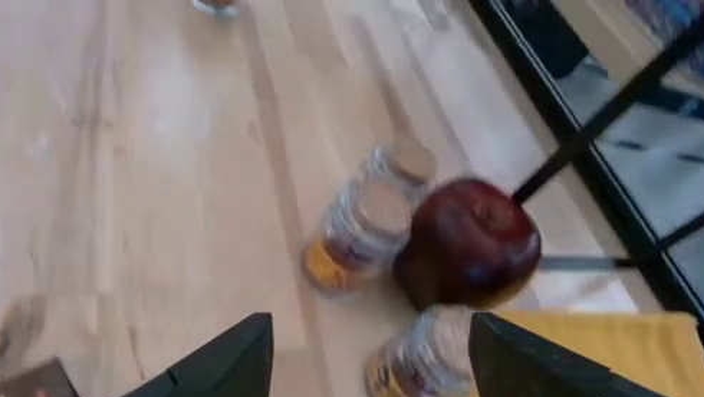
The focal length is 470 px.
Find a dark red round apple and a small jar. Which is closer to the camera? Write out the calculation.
Dark red round apple: at (467, 259), depth: about 21.8 cm
Small jar: at (420, 368), depth: about 19.5 cm
Compare the depths: 19.5 < 21.8
Closer to the camera: small jar
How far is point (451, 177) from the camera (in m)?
0.355
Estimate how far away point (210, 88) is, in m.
0.301
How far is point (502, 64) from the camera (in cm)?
50.6
